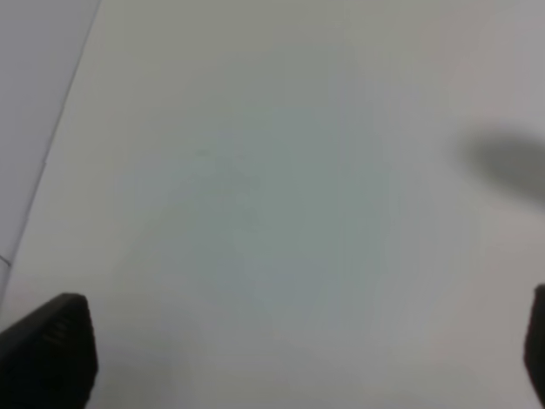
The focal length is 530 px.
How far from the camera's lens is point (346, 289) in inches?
14.70

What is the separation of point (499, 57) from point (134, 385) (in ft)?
1.354

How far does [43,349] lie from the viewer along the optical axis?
10.2 cm

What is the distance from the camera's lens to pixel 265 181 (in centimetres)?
43.7

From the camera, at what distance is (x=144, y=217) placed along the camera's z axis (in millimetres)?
430

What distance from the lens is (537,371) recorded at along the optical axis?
0.118m

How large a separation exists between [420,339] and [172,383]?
165 mm

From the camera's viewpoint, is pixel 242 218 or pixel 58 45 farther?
pixel 58 45

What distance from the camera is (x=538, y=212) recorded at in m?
0.392

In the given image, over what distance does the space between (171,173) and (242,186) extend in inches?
2.57

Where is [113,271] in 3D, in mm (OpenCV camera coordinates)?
(-120, 51, 403)

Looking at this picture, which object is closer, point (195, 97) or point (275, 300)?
point (275, 300)

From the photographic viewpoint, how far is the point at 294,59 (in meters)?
0.518

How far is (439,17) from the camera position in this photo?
0.528 metres

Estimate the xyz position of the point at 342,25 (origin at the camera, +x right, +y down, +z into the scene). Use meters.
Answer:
(0.071, -0.182, 0.540)

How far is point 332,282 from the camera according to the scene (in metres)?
0.378

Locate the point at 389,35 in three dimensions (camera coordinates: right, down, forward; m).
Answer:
(0.115, -0.166, 0.522)

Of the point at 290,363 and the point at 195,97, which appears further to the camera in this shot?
the point at 195,97

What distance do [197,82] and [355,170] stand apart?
7.40 inches

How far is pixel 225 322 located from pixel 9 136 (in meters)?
0.250

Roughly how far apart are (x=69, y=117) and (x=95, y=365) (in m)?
0.431
